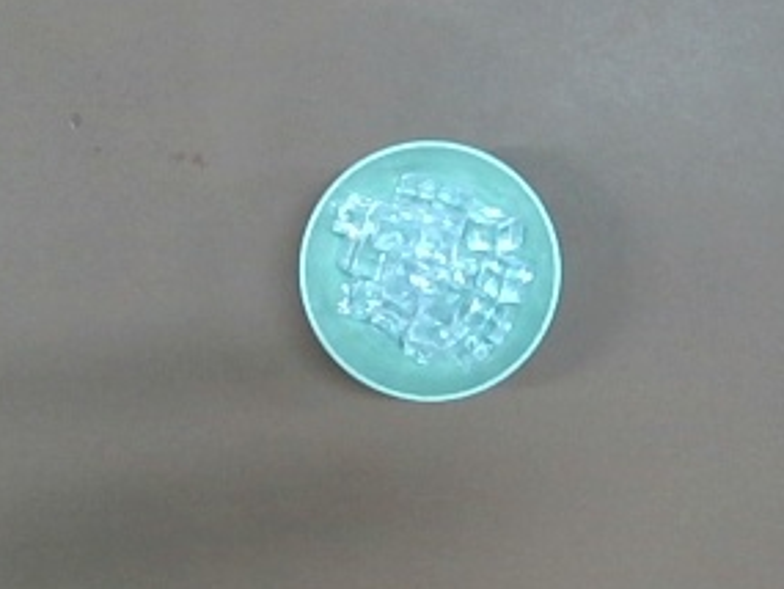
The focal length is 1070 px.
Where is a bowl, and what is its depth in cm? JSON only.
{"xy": [323, 251], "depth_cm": 56.6}
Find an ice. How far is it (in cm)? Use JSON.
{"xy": [427, 271], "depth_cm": 57.4}
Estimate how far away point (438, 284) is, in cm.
57.4
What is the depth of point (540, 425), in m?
0.608
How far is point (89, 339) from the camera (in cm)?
60.6
